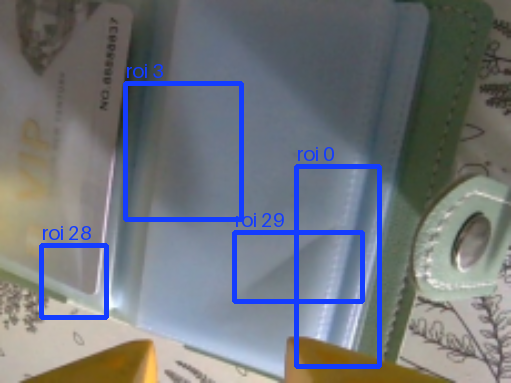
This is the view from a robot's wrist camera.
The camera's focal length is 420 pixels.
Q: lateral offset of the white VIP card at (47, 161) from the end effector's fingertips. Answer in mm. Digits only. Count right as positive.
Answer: -53
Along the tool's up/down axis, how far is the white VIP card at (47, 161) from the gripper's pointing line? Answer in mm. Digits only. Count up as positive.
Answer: 29
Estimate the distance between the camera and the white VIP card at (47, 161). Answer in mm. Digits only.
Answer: 129
